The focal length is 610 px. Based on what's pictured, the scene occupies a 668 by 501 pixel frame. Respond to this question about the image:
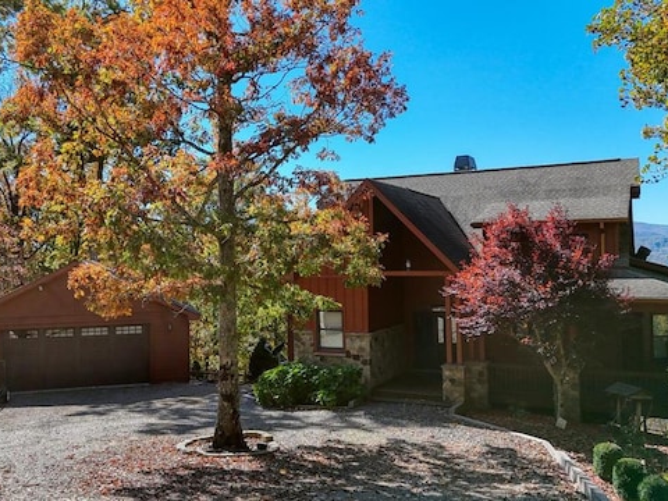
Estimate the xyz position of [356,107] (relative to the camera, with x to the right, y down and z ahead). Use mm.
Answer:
(423, -2646, 11393)

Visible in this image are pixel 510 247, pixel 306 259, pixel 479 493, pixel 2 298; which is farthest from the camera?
pixel 2 298

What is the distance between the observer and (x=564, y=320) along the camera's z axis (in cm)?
1374

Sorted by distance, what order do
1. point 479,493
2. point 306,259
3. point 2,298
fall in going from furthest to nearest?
1. point 2,298
2. point 306,259
3. point 479,493

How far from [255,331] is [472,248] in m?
10.4

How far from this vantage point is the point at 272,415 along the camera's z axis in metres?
15.8

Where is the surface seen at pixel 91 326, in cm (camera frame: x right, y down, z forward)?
(-844, 263, 2106)

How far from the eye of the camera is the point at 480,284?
561 inches

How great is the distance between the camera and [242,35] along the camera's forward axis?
35.1 ft

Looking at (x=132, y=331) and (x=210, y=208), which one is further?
(x=132, y=331)

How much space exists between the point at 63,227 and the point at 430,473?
305 inches

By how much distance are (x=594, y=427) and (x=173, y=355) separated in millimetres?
13896

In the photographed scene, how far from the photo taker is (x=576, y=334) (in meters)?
14.1

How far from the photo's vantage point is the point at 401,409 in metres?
16.4

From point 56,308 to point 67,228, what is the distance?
11199mm

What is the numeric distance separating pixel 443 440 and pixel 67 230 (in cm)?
874

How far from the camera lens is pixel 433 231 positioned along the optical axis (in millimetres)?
17859

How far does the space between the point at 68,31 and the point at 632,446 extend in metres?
13.0

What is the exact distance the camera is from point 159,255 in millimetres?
10253

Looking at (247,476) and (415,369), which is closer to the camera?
(247,476)

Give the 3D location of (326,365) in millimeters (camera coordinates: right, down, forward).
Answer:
(-237, 3478, 18579)

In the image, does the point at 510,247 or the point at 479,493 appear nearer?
the point at 479,493

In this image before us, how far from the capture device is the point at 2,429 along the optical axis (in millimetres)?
14527
